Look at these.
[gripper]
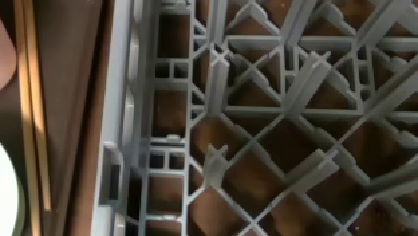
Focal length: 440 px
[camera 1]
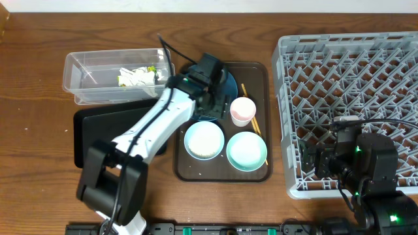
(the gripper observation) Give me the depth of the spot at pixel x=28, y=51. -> 32.6 cm
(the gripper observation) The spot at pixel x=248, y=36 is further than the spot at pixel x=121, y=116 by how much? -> 10.5 cm
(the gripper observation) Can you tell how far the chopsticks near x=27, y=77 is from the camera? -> 32.1 cm
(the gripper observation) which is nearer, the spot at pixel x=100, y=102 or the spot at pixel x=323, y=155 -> the spot at pixel x=323, y=155
